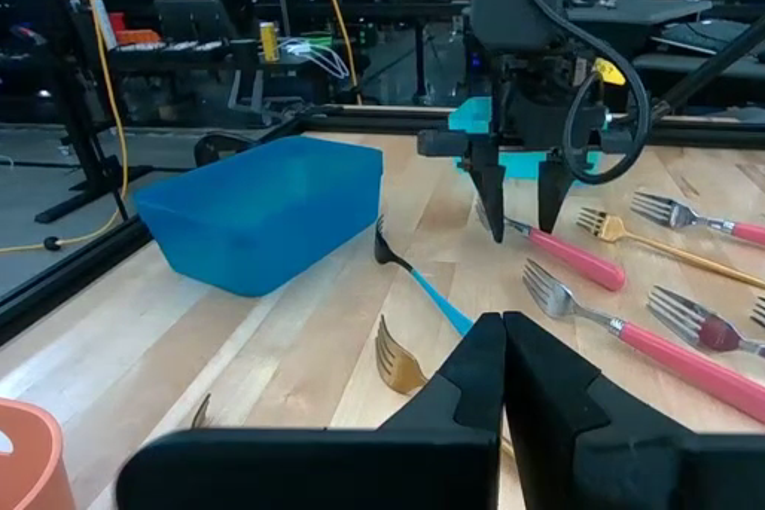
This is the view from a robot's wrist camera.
In the wrist view, the vertical jog that puts the tool tip in line with the gold fork located at (398,366) is 4.6 inches down.
I need to move sideways to line up with the red-handled fork located at (666,211), and the move is 7.9 inches to the right.
The remaining forward travel before the fingers are even with the gold fork located at (398,366) is 6.2 inches.
The gap from the gripper tips to the teal handle located at (457,317) is around 9.3 inches.
